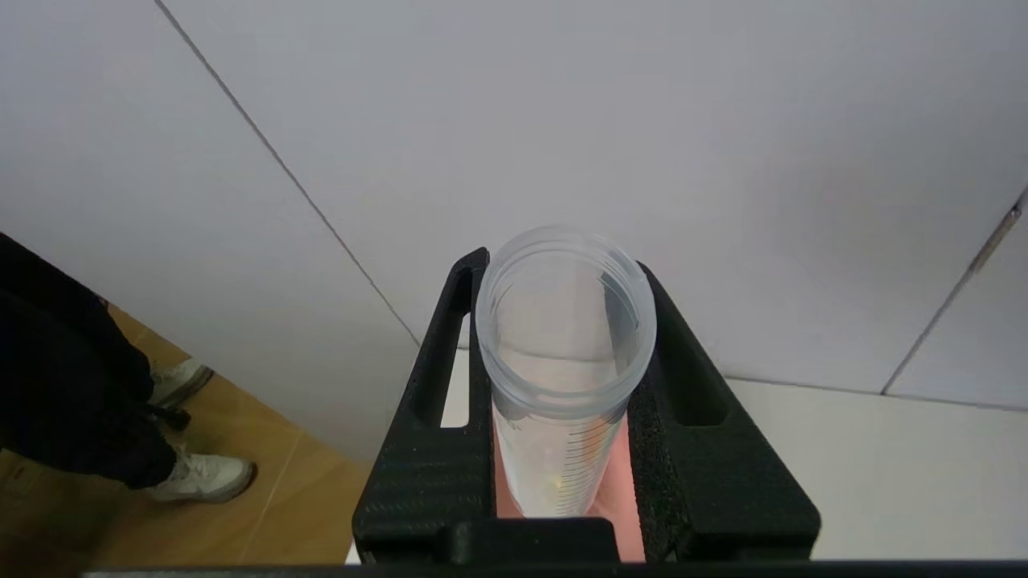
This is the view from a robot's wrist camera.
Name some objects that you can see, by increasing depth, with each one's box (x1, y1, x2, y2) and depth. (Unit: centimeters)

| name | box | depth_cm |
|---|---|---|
| white shoe | [145, 453, 256, 503] | 129.1 |
| white shoe | [149, 359, 214, 407] | 154.5 |

